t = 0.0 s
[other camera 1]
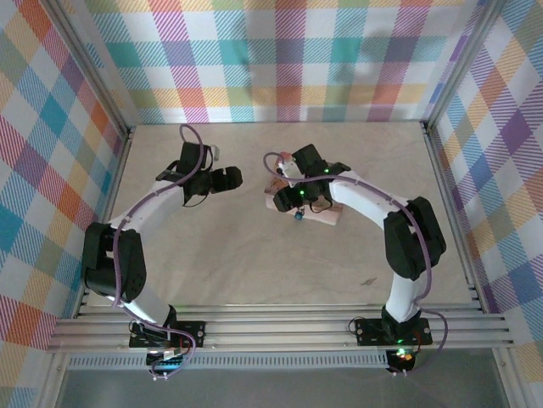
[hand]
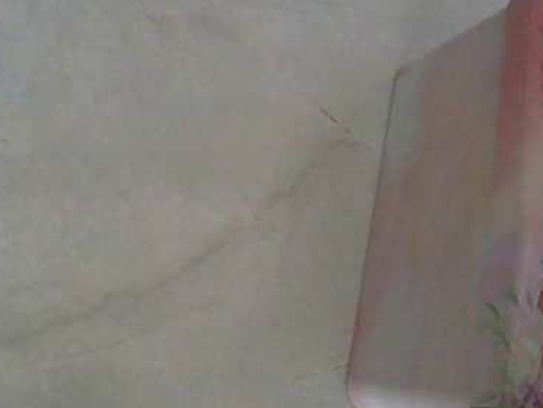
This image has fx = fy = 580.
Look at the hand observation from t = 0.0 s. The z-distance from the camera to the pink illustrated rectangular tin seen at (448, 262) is 8.6 inches.
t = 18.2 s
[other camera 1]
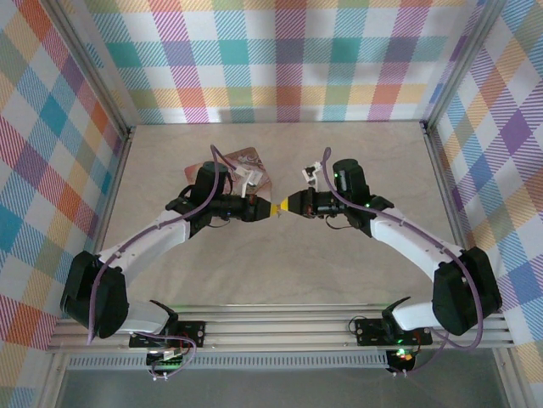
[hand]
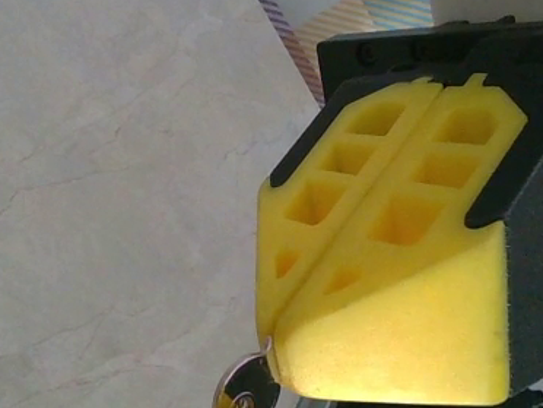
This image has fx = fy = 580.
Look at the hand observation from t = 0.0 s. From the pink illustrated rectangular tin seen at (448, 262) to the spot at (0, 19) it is 7.5 inches.
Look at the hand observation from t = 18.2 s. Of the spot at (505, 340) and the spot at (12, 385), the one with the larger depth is the spot at (12, 385).
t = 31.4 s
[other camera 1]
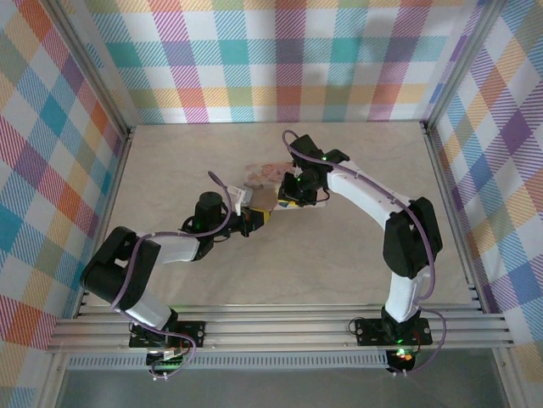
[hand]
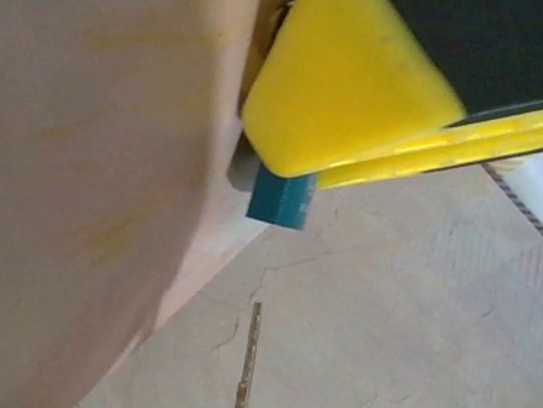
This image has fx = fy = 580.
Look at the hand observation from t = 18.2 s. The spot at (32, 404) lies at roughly 10.6 inches from the camera.
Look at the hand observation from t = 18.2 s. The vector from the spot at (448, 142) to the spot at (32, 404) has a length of 9.7 inches.
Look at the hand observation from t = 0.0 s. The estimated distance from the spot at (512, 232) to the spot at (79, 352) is 6.2 inches.
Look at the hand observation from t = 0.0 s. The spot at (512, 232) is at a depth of 7.8 inches.
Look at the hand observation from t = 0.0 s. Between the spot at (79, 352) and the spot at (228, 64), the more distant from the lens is the spot at (228, 64).
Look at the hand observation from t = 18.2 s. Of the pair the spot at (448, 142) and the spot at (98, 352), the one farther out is the spot at (98, 352).
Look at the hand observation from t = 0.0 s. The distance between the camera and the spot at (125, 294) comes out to 8.4 inches.
